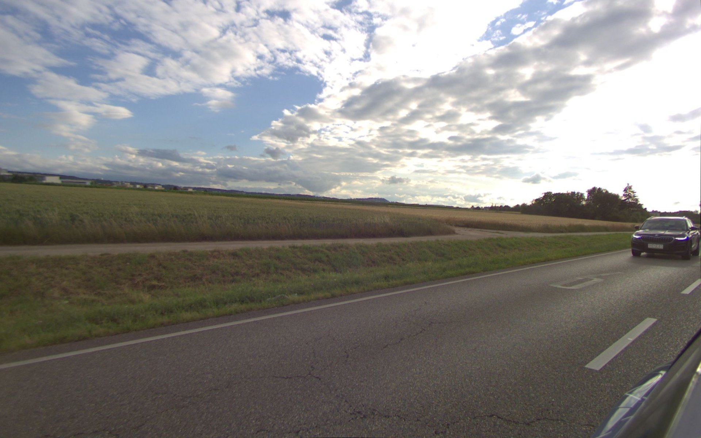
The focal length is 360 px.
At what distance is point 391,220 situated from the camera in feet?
66.7

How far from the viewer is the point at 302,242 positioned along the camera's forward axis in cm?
1425

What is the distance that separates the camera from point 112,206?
16.0 meters

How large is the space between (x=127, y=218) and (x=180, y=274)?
6.25m

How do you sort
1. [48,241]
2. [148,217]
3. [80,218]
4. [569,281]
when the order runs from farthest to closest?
[148,217]
[80,218]
[48,241]
[569,281]

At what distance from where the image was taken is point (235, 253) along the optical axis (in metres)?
10.2

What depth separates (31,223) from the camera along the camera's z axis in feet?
37.4

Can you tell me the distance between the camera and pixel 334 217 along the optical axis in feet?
67.6

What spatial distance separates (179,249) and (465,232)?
66.0 ft

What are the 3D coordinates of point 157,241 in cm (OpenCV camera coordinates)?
(-636, 86, 1224)

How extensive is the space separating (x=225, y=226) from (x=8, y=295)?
8.04 meters

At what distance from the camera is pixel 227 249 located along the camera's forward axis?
10.4m

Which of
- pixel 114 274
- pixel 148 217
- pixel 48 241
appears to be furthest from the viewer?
pixel 148 217

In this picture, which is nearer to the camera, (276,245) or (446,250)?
(276,245)

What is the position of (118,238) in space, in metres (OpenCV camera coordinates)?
(-7.30, 0.72, 11.66)

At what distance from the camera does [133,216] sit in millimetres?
13472

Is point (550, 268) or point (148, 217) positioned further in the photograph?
point (148, 217)

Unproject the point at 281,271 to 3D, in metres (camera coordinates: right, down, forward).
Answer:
(-1.76, 1.49, 9.86)

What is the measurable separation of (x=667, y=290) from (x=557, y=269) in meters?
3.11

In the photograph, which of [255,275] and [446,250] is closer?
[255,275]

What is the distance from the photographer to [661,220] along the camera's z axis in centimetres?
1721

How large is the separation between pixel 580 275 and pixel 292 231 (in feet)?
35.0

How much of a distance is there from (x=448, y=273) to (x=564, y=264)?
5065 mm
